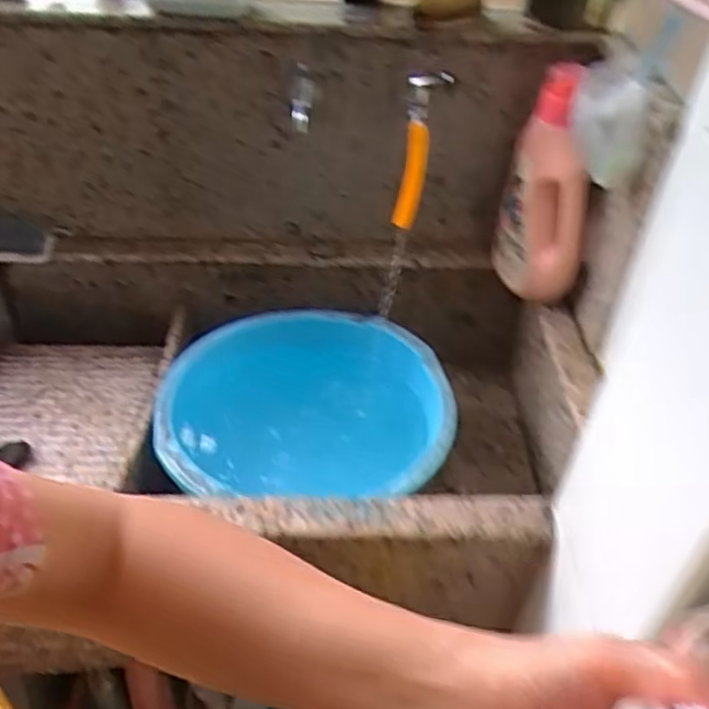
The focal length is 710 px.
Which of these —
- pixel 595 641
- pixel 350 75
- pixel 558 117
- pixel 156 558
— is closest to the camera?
pixel 595 641

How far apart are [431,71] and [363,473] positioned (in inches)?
20.13

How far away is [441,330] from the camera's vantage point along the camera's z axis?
114.6cm

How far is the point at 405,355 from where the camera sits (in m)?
0.989

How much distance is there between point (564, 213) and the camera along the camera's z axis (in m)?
0.915

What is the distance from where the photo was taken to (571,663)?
28.2 cm

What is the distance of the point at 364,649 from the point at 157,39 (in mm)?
854

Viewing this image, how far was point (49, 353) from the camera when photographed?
1.067m

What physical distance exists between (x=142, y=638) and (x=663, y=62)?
0.665m

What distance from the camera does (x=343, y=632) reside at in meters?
0.326

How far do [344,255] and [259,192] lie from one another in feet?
0.506

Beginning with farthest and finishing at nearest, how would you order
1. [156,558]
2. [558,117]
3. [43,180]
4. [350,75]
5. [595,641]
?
1. [43,180]
2. [350,75]
3. [558,117]
4. [156,558]
5. [595,641]

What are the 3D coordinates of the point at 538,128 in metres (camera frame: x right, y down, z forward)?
(0.222, -0.271, 0.852)

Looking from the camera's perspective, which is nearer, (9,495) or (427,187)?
(9,495)

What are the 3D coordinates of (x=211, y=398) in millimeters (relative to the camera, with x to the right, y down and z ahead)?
(-187, 57, 926)

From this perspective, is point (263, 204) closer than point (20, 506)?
No

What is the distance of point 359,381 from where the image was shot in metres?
0.986

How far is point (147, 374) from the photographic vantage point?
3.299 ft

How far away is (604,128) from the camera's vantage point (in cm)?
75.7

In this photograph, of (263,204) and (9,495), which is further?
(263,204)

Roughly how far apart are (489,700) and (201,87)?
2.830ft

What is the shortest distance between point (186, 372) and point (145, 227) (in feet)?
0.899

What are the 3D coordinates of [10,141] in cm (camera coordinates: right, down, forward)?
(-47.4, -29.3, 97.7)
